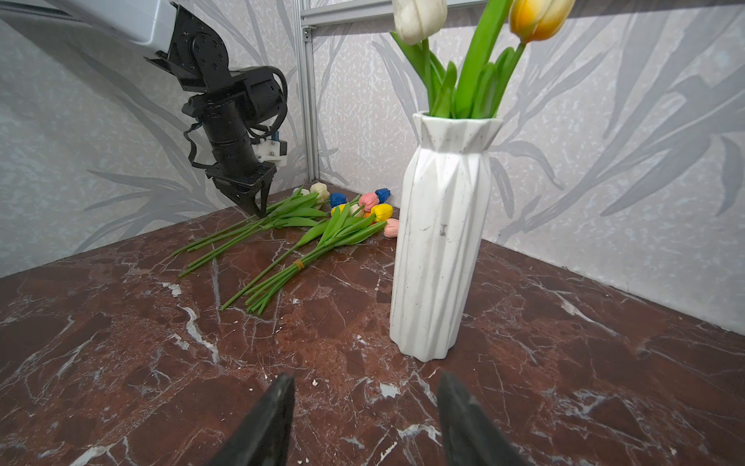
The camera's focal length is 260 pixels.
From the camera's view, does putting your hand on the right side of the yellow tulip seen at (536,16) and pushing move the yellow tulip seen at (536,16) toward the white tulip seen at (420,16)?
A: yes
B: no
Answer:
A
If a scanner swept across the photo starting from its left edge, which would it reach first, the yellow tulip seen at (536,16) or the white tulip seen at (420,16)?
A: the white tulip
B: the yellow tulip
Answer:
A
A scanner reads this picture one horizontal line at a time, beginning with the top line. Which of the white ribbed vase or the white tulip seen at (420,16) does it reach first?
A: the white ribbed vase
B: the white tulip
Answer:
B
